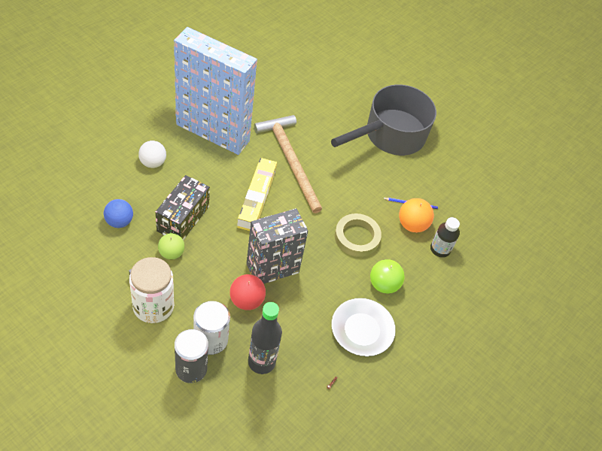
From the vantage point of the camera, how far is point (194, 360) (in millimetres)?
1491

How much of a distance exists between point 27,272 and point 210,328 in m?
0.460

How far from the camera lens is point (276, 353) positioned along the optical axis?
1561 millimetres

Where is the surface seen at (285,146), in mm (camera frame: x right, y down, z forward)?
(-40, -202, 1955)

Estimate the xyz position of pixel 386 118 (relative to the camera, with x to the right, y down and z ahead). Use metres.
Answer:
(0.233, -0.293, 2.082)

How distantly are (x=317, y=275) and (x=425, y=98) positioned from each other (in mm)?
599

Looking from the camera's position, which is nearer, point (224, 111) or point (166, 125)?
point (224, 111)

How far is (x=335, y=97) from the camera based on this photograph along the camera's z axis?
2.112 metres

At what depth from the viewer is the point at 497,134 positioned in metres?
2.103

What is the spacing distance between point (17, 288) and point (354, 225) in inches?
31.01

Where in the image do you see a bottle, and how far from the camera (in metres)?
[265,340], 1.494 metres

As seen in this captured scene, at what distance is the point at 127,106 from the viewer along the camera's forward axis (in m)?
2.003

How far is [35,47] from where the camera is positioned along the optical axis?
6.849ft

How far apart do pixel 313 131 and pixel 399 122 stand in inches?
9.57

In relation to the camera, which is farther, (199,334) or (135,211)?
(135,211)

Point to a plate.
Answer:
[363,327]

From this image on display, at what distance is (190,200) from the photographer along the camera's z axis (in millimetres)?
1753

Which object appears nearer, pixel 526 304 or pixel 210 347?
pixel 210 347

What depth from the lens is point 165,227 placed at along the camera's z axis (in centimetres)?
175.3
